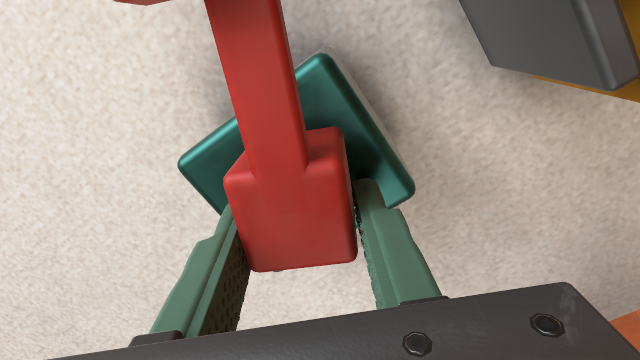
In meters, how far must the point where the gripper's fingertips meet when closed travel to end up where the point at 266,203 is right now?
0.039

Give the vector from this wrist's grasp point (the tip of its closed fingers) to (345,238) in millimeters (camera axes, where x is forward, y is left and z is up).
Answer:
(-33, -16, -8)

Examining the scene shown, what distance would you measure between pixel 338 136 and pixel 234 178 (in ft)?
0.147

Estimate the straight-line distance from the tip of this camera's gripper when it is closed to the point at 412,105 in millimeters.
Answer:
105

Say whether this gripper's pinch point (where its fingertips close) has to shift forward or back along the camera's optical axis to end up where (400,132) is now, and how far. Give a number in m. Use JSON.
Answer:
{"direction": "forward", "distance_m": 0.065}

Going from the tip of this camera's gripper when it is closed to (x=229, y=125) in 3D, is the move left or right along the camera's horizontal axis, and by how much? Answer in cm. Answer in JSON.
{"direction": "left", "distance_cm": 3.3}

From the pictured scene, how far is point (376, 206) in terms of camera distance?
0.122m

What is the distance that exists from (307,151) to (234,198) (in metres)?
0.030

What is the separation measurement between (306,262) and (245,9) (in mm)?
84

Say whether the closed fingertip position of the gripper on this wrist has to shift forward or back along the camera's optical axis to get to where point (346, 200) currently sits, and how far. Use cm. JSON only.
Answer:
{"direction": "back", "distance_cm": 3.8}

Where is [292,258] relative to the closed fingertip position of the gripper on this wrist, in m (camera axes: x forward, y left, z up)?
(-0.029, 0.003, -0.016)

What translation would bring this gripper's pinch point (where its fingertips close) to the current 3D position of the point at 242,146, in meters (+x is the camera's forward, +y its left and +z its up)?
(0.000, 0.028, 0.028)

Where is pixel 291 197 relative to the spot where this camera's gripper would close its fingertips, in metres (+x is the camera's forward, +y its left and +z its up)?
(-0.039, 0.002, 0.007)

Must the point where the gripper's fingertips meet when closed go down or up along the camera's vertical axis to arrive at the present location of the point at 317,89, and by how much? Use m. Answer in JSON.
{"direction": "up", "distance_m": 0.051}

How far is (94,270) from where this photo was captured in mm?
276

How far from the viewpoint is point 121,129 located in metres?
0.226

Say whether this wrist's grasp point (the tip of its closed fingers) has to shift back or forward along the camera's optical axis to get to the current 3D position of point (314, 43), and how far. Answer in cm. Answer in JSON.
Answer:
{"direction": "forward", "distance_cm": 4.7}

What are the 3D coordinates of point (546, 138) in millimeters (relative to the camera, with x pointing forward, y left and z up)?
(214, -143, 26)

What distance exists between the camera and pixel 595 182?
0.735 feet

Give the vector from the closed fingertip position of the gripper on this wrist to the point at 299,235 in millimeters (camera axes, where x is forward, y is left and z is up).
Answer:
(-33, 0, -7)
